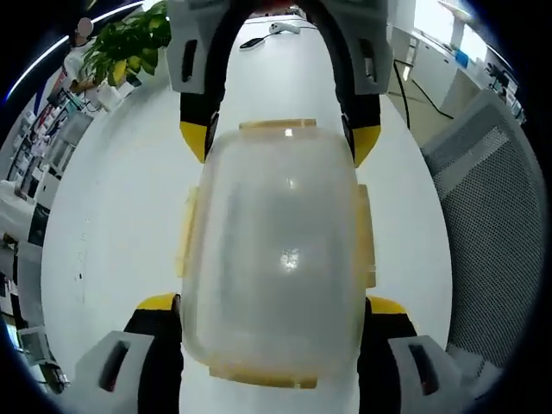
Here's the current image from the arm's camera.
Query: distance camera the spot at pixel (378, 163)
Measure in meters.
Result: 0.190m
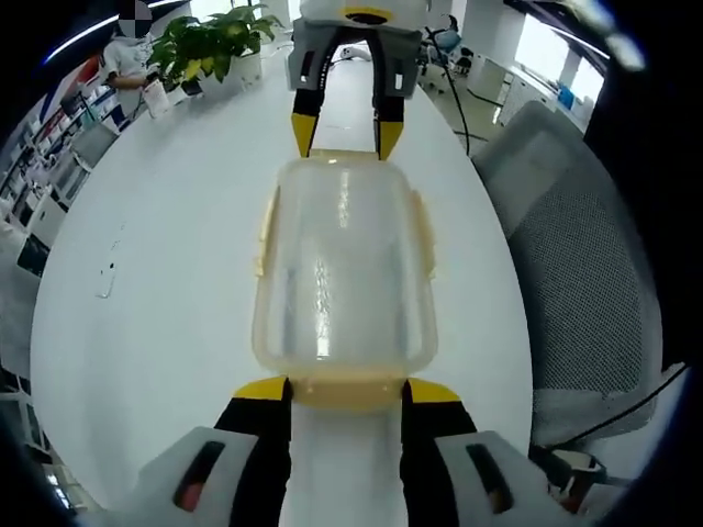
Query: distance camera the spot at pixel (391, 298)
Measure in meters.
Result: 0.174m
